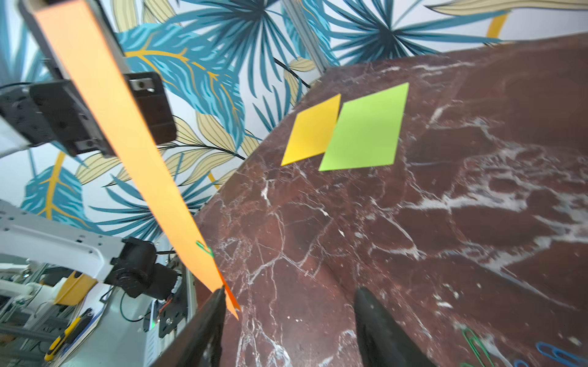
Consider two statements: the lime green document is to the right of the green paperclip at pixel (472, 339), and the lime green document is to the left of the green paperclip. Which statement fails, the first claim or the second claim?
the first claim
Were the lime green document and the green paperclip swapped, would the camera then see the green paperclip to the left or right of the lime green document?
left
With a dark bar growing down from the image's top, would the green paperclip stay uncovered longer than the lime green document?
yes
